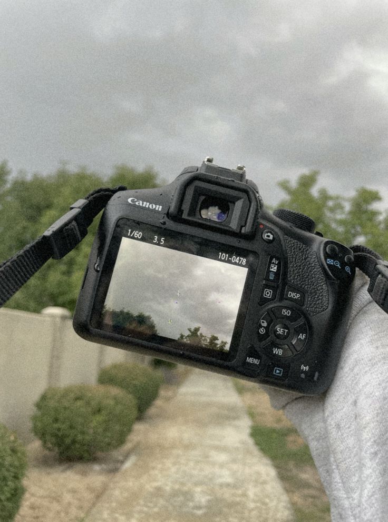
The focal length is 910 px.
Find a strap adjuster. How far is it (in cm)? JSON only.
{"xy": [67, 230], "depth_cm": 43.5}
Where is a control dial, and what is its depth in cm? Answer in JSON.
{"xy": [296, 219], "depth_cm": 46.2}
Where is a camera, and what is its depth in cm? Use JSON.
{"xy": [219, 281], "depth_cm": 42.8}
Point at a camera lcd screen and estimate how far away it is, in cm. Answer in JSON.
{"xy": [174, 291], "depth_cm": 42.0}
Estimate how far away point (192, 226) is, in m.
0.43
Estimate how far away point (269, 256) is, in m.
0.44
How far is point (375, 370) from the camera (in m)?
0.40
